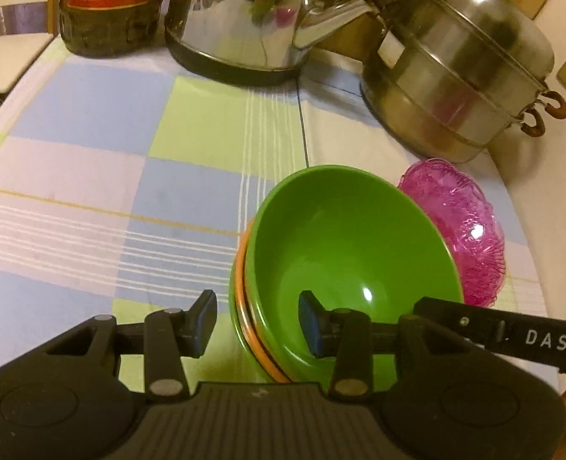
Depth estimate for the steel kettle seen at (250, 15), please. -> 316 millimeters
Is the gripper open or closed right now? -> The gripper is open, with a gap between its fingers.
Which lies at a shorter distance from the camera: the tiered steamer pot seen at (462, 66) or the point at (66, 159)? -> the point at (66, 159)
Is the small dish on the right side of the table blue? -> No, it's pink.
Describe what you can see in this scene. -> A table covered with a pastel checked cloth holds a stack of colourful bowls, a see-through dish and shiny metal cookware. Black robot gripper parts reach in from the bottom of the view.
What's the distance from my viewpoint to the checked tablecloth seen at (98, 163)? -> 270 millimeters
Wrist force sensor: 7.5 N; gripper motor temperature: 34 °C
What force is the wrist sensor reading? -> The wrist force sensor reads 7.5 N.
